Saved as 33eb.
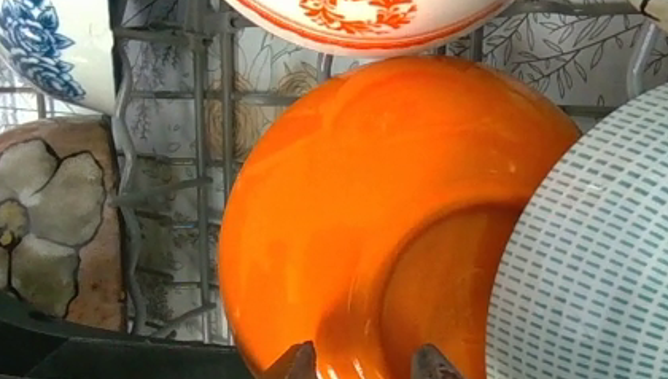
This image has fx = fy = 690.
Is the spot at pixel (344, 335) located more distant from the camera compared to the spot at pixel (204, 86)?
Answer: no
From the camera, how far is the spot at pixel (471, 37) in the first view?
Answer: Somewhere near 0.231 meters.
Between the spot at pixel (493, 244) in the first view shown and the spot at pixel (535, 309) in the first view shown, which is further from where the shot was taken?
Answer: The spot at pixel (493, 244) in the first view shown, I'd say.
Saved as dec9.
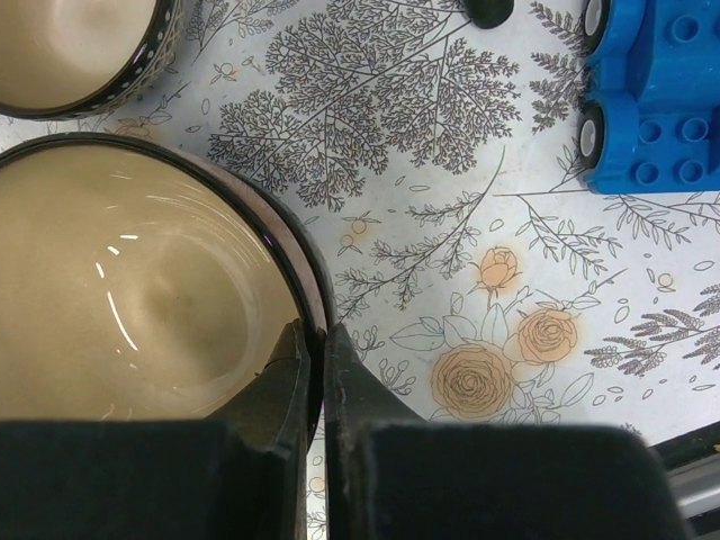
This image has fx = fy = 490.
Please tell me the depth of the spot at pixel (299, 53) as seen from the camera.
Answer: 0.223 meters or so.
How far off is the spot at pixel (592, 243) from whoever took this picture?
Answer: It's roughly 0.229 meters from the lens.
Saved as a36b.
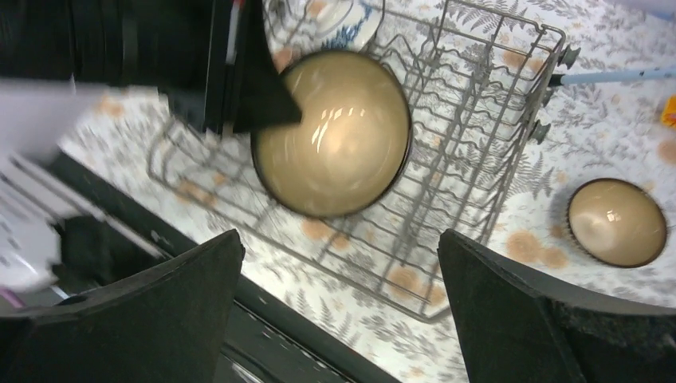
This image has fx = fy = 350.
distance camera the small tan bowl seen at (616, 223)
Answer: It's roughly 0.443 meters from the lens.
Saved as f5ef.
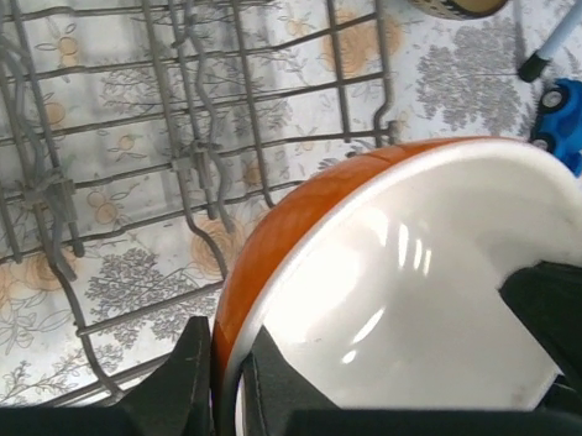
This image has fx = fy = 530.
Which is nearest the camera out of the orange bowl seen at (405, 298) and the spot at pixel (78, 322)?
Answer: Closer: the orange bowl seen at (405, 298)
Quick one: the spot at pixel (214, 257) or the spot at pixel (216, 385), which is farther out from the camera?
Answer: The spot at pixel (214, 257) lies farther out.
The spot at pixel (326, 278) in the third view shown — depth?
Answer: About 0.483 meters.
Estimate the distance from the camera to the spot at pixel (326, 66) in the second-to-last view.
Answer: 0.255 meters, roughly.
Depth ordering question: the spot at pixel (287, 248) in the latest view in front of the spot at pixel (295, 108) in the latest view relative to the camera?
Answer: yes
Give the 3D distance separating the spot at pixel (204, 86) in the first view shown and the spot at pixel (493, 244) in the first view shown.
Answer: Somewhere around 0.188 meters.
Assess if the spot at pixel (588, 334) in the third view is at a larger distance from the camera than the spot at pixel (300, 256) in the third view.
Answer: no
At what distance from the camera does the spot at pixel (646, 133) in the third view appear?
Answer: Close to 0.505 meters.
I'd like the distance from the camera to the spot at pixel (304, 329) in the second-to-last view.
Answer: 0.467 meters, roughly.
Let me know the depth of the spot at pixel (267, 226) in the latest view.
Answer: 0.126 meters or so.
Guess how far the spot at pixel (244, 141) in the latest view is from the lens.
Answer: About 0.347 meters.
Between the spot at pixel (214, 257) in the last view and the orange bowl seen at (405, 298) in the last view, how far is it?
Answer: Best guess: 0.180 meters.
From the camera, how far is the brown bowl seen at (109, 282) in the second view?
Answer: About 0.176 meters from the camera.
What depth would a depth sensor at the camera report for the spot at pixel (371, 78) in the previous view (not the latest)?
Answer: Looks like 0.248 meters.
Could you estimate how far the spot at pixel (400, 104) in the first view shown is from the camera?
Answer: 0.167 meters, roughly.
